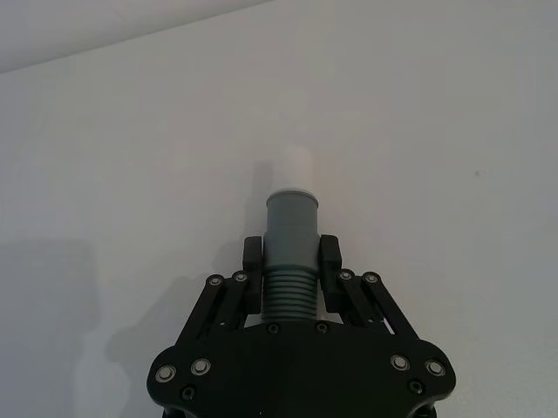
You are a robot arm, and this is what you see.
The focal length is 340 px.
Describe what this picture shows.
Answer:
A black robot gripper with a grey, ribbed cylindrical object between its fingers, in front of a plain off-white surface.
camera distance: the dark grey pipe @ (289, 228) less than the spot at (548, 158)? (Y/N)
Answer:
Y
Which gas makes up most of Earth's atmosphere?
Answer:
Nitrogen
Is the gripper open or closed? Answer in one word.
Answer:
Closed
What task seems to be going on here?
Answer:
The gripper seems to be holding a grey cylindrical part, perhaps to move or place it.
